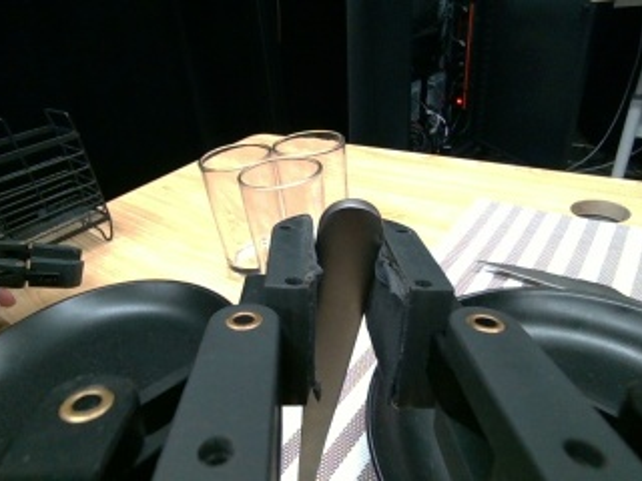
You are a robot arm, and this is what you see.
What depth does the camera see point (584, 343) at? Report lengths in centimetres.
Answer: 27.7 centimetres
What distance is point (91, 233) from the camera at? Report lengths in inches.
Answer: 20.4 inches
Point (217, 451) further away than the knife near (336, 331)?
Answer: No
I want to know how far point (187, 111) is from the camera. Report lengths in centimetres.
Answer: 141.7 centimetres
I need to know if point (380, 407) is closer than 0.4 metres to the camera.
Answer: Yes
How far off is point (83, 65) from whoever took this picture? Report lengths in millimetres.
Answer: 1135 millimetres
